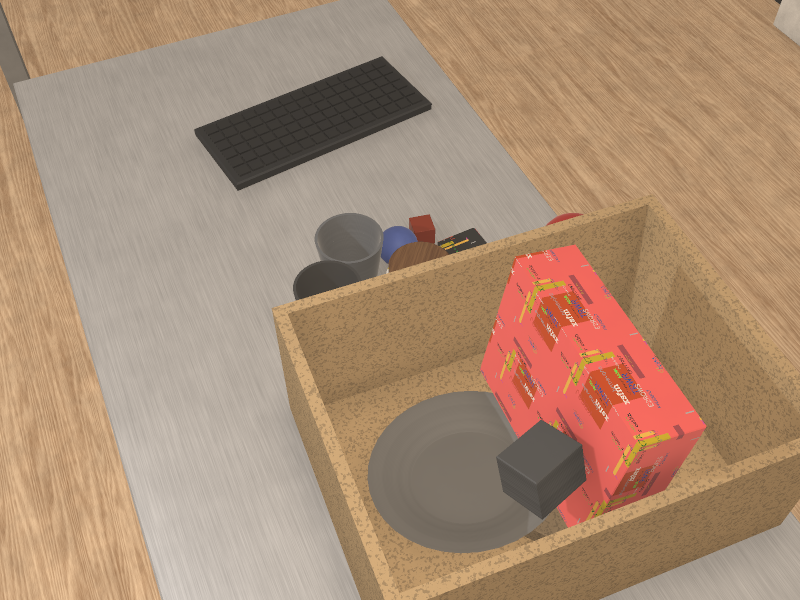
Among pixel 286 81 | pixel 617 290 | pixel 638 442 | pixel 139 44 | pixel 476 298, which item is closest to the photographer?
pixel 638 442

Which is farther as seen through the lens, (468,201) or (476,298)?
(468,201)

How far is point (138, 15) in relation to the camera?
277.9 cm

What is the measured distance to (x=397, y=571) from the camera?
82.8cm

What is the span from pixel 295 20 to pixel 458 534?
35.33 inches

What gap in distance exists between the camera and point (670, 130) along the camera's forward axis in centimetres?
242.6

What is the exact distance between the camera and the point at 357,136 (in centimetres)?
120.4

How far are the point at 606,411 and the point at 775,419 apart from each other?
0.661ft

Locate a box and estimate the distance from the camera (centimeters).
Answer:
(587,381), 71.4 centimeters

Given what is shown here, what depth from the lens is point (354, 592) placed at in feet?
2.69

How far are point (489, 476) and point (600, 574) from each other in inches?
5.78

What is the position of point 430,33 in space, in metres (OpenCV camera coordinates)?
(0.093, -0.810, 2.713)

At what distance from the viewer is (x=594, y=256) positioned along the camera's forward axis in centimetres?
92.6

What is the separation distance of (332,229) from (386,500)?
321mm

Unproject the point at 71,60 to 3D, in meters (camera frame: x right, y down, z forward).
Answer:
(-0.970, -0.707, 2.635)

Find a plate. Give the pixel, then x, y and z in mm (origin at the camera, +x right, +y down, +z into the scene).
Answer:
(448, 475), at (47, 170, 867)

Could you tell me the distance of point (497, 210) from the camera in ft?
3.70

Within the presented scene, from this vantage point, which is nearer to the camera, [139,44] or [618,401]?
[618,401]

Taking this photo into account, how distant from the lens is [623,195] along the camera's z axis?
2268 mm
